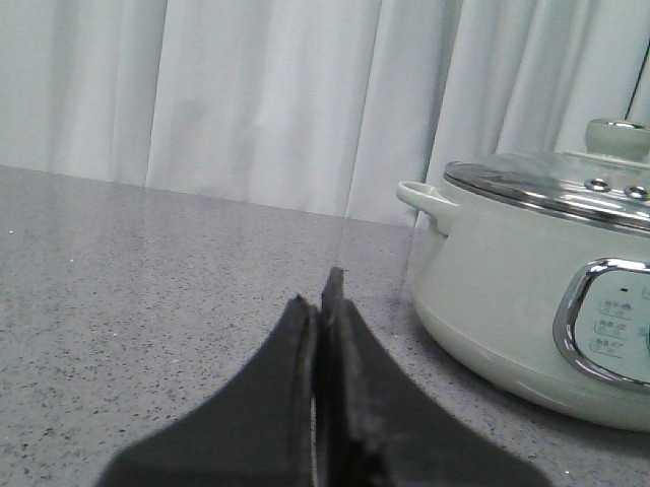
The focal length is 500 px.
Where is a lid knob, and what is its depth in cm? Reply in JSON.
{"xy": [624, 139], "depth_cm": 35.8}
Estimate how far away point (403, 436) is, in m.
0.063
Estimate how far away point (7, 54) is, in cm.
72.9
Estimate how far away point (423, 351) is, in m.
0.387
